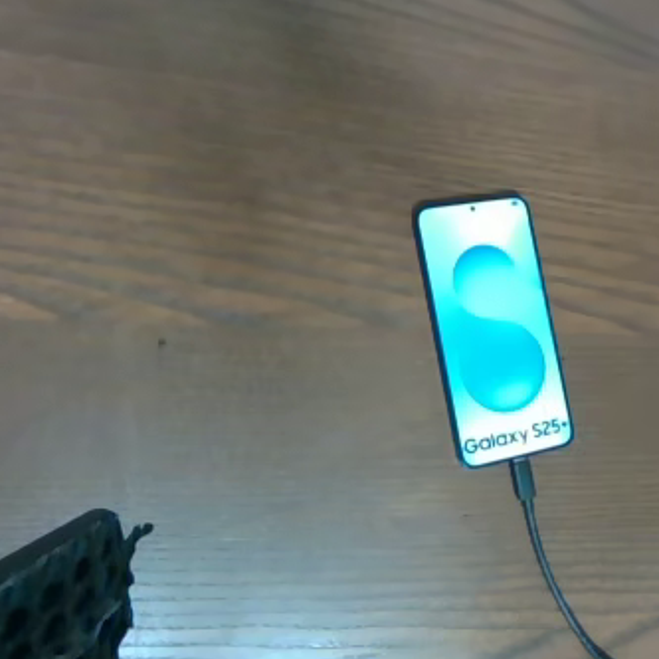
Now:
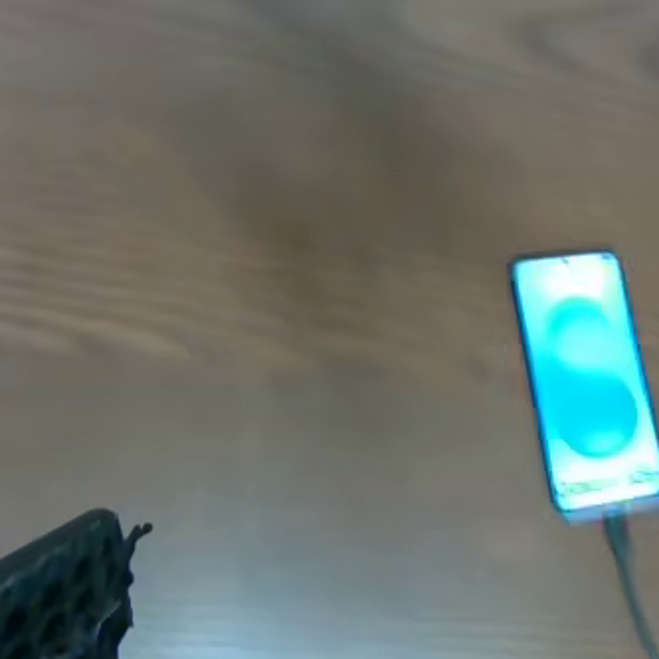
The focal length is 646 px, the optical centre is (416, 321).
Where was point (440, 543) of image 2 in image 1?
[344, 506]
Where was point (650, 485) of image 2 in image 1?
[556, 437]
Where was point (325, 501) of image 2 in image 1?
[220, 471]
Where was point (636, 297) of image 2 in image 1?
[543, 243]
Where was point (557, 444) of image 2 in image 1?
[463, 399]
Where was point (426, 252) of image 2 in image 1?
[322, 199]
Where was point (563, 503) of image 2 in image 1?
[470, 459]
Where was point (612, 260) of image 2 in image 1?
[520, 205]
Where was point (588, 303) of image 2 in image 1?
[496, 252]
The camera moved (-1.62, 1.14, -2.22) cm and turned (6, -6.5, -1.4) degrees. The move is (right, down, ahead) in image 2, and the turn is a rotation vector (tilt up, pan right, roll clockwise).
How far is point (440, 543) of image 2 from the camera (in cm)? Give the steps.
Match in image 1: (344, 506)
Lens distortion: small
Corrected for the turn = (344, 506) rotated by (-6, 6.5, 1.4) degrees = (411, 579)
Shift in y = 579 − 543 = 36 px
Pixels from centre = 579 − 321 = 258 px
Depth = (focal length × move down − pixels from centre × move ahead) ÷ shift = (646 × 1.14 − 258 × (-2.22)) ÷ 36 = (736.44 − (-572.76)) ÷ 36 = 1309.2 ÷ 36 = 36.4 cm
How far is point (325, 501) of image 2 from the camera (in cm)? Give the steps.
Match in image 1: (220, 471)
Lens distortion: small
Corrected for the turn = (220, 471) rotated by (-6, 6.5, 1.4) degrees = (289, 535)
Shift in x = 289 − 325 = -36 px
Pixels from centre = 289 − 416 = -127 px
Depth = (focal length × move right − pixels from centre × move ahead) ÷ shift = (646 × (-1.62) − (-127) × (-2.22)) ÷ (-36) = (-1046.52 − 281.94) ÷ (-36) = -1328.46 ÷ (-36) = 36.9 cm
